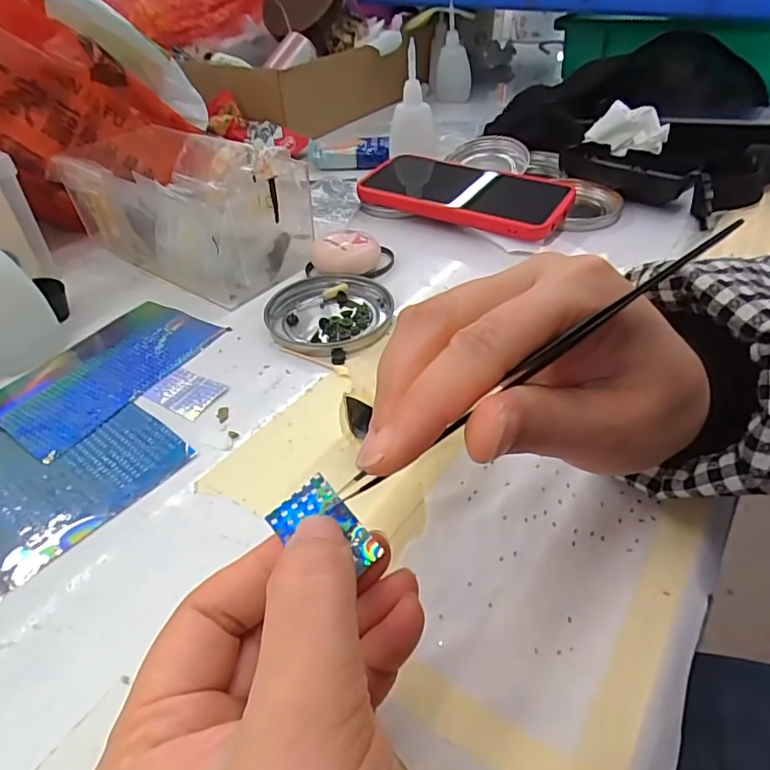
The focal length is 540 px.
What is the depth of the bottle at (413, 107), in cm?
48.2
